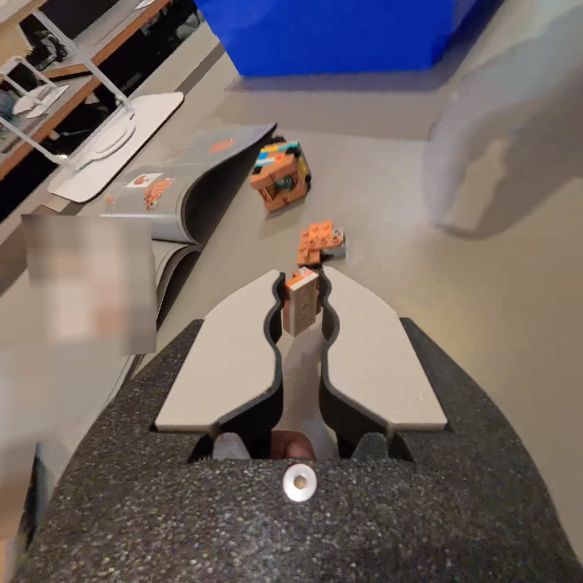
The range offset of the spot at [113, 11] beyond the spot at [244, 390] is 165.4 cm.
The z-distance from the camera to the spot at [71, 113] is 136.8 cm.
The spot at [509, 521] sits 4.6 cm from the camera.
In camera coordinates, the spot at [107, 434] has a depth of 6.3 cm.
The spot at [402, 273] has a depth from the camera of 16.6 cm.
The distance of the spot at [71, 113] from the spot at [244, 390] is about 186.3 cm.
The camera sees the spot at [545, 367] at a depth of 11.8 cm.
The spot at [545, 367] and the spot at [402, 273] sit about 7.9 cm from each other.
